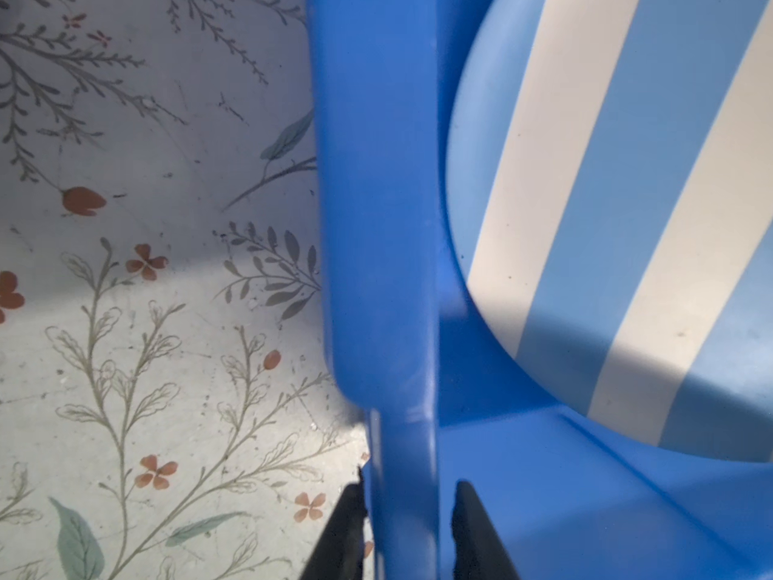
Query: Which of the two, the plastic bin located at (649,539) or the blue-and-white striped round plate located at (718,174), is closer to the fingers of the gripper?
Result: the plastic bin
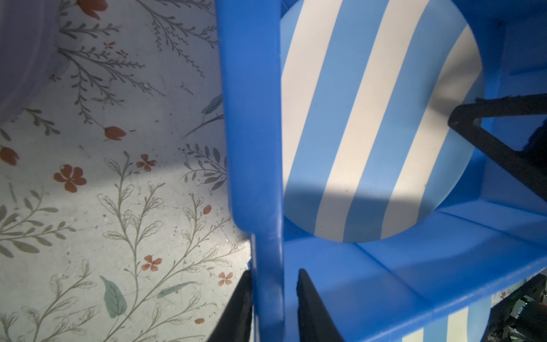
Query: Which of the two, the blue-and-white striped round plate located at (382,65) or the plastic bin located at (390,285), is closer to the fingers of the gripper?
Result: the plastic bin
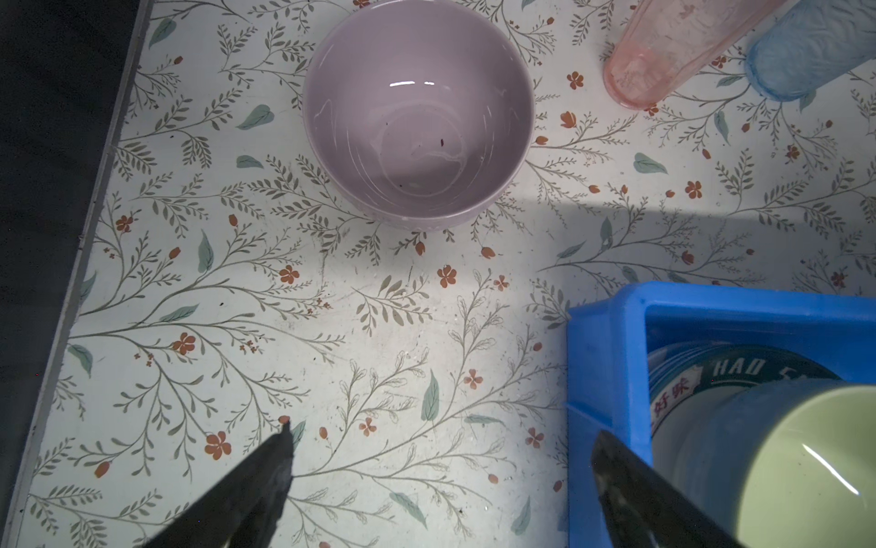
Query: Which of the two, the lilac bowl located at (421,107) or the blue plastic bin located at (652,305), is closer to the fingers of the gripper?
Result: the blue plastic bin
